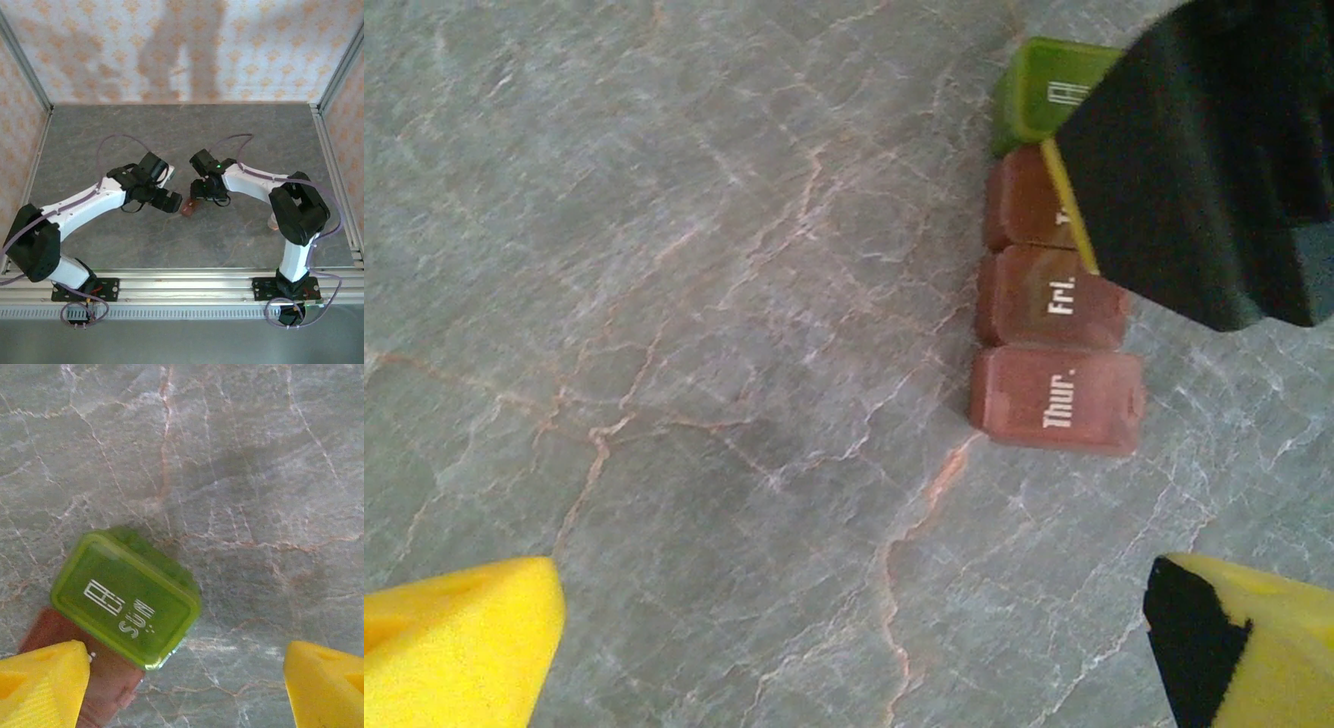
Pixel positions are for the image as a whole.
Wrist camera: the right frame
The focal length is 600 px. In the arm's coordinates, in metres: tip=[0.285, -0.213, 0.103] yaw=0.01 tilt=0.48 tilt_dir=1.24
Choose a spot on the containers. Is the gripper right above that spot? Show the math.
Containers: at (1054, 340)
Going straight down, the gripper lands at: (801, 477)
Offset right in the image ≈ 0.069 m
Offset up in the image ≈ 0.041 m
Image right, in the arm's axes = (cos(yaw), sin(yaw)) = (cos(0.01), sin(0.01)) = (1.000, 0.010)
Image up, in the arm's axes = (-sin(yaw), cos(yaw)) = (-0.010, 1.000)
Move = offset right × image right + offset up × image up = 0.069 × (1.000, 0.010) + 0.041 × (-0.010, 1.000) = (0.069, 0.042) m
New position = tip + move = (0.285, -0.213) + (0.069, 0.042) = (0.354, -0.171) m
Distance to move = √(0.069² + 0.042²) = 0.081 m
Lined up (within 0.02 m)? 0.081 ≥ 0.02, so no
